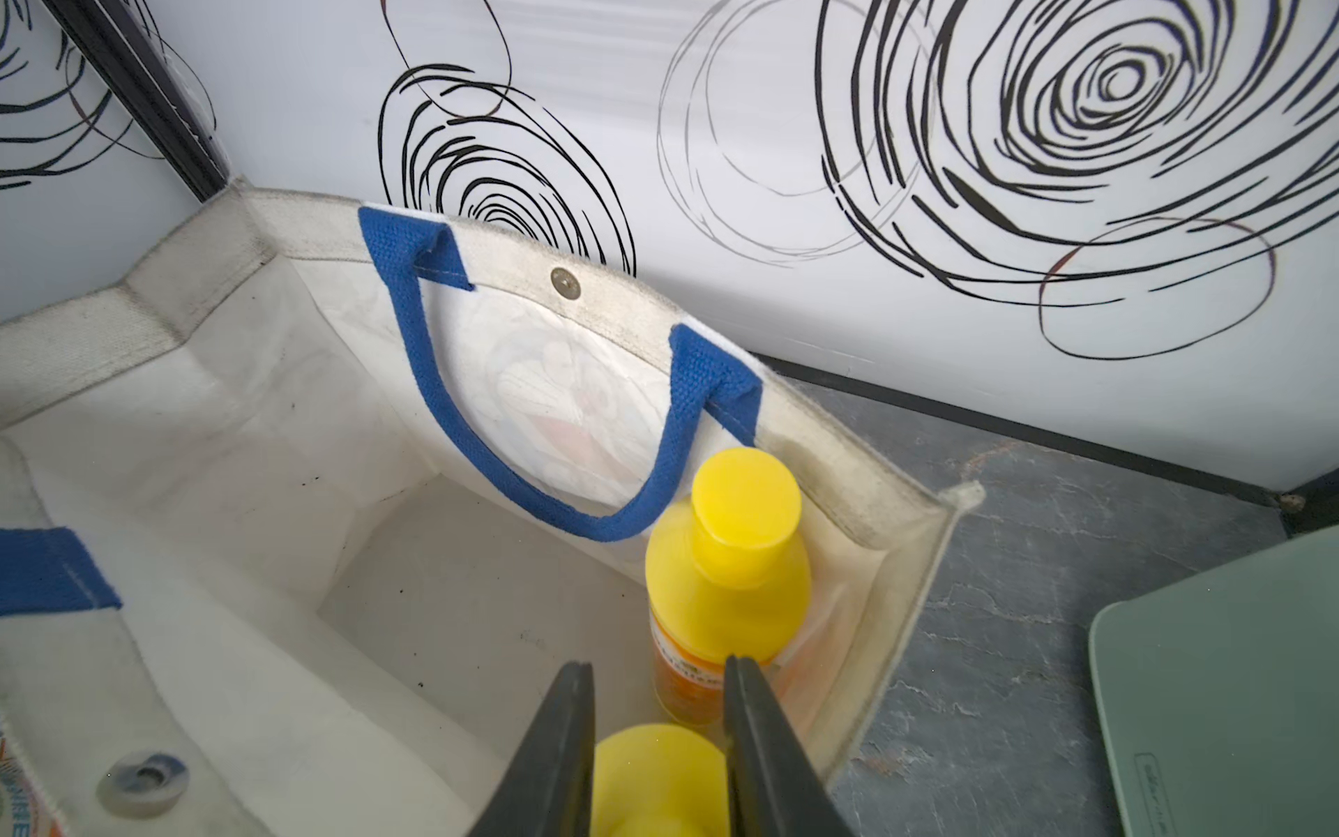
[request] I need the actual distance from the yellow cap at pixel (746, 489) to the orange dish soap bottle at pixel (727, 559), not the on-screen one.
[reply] 17 mm.
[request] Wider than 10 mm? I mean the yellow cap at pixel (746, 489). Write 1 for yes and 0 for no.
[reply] 1
